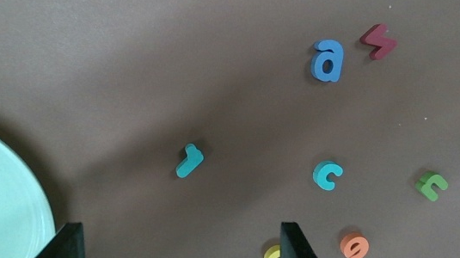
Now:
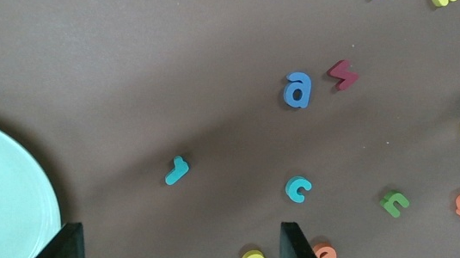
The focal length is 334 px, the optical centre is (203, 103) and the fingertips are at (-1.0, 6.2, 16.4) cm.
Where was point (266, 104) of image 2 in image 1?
[292, 79]
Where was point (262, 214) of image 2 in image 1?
[288, 205]
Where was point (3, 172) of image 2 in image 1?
out of view
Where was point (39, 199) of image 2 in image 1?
[27, 199]
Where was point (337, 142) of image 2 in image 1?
[371, 120]
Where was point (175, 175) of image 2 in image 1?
[188, 167]
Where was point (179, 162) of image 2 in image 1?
[191, 151]
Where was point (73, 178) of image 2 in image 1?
[66, 174]
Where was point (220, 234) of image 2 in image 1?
[240, 229]
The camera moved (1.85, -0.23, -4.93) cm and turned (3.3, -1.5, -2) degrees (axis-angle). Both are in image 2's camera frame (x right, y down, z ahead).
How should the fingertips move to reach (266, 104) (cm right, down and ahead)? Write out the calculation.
In image 1: (292, 79)
Lens distortion: small
Without the rotation = (292, 79) rotated by (-3.3, 1.5, 2) degrees = (302, 101)
Shift in x = 302 − 266 = 36 px
Pixels from centre = 302 − 203 = 99 px
Depth = (focal length × move right − pixels from centre × move ahead) / shift = (334 × 1.85 − 99 × (-4.93)) / 36 = (617.9 − (-488.07)) / 36 = 1105.97 / 36 = 30.7 cm
Right of the camera = (x − centre x) × depth / focal length = (266 − 203) × 30.7 / 334 = 5.8 cm
Down from the camera = (y − centre y) × depth / focal length = (104 − 103) × 30.7 / 334 = 0.1 cm
Offset = (right, down, depth) − fingertips = (5.8, 0.1, 30.7) − (-1.0, 6.2, 16.4) = (6.8, -6.1, 14.3) cm
Would the fingertips close on that exact spot? no
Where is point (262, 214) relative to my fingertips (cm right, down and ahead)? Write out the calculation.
In image 1: (288, 205)
Lens distortion: small
Without the rotation = (288, 205) rotated by (-3.3, 1.5, 2) degrees = (295, 230)
Shift in x = 295 − 262 = 33 px
Pixels from centre = 295 − 203 = 92 px
Depth = (focal length × move right − pixels from centre × move ahead) / shift = (334 × 1.85 − 92 × (-4.93)) / 33 = (617.9 − (-453.56)) / 33 = 1071.46 / 33 = 32.5 cm
Right of the camera = (x − centre x) × depth / focal length = (262 − 203) × 32.5 / 334 = 5.7 cm
Down from the camera = (y − centre y) × depth / focal length = (214 − 103) × 32.5 / 334 = 10.8 cm
Offset = (right, down, depth) − fingertips = (5.7, 10.8, 32.5) − (-1.0, 6.2, 16.4) = (6.7, 4.6, 16.1) cm
Would the fingertips close on that exact spot? no
